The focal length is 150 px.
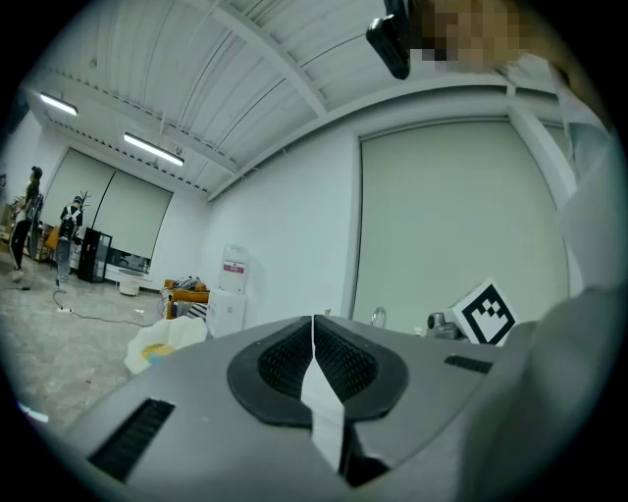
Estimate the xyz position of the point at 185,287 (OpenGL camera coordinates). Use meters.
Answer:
(-2.079, -0.652, -1.935)

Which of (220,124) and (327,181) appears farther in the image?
(220,124)

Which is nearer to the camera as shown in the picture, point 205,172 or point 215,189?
point 205,172

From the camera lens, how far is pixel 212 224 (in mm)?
2905

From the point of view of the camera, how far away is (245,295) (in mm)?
1382

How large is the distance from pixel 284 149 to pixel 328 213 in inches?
52.65

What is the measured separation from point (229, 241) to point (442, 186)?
2478mm

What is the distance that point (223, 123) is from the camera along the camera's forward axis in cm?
141.3

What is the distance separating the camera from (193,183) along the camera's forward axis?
2970mm

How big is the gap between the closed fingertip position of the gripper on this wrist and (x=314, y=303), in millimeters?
870

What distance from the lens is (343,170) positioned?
3.573 feet

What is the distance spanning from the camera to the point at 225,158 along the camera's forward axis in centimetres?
207.1

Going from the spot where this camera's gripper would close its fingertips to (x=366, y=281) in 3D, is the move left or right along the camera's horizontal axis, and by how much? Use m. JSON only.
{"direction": "right", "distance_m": 0.334}

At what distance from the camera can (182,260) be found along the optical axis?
9.601 feet

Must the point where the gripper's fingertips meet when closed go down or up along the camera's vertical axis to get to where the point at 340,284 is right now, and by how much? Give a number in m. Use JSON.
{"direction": "down", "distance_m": 0.165}

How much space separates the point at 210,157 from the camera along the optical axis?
73.85 inches

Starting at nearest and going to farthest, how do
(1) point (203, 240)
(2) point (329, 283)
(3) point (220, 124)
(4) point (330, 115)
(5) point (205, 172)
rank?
1. (2) point (329, 283)
2. (4) point (330, 115)
3. (3) point (220, 124)
4. (5) point (205, 172)
5. (1) point (203, 240)

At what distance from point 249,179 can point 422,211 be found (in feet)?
8.023

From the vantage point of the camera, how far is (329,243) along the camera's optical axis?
982 millimetres

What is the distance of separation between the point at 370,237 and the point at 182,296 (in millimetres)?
2113

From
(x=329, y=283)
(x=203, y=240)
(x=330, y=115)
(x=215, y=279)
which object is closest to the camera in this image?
(x=329, y=283)

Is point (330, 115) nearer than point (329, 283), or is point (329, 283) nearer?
point (329, 283)

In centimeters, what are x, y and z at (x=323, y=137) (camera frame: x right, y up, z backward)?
(10.9, 120.8, -139.5)

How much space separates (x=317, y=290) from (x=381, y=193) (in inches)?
33.43

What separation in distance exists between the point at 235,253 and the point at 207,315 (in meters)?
0.693

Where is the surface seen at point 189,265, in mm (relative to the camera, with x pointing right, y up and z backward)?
(-3088, -433, -3064)

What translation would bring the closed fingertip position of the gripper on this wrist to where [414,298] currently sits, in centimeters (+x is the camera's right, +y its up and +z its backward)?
(56.2, -23.3, -60.5)
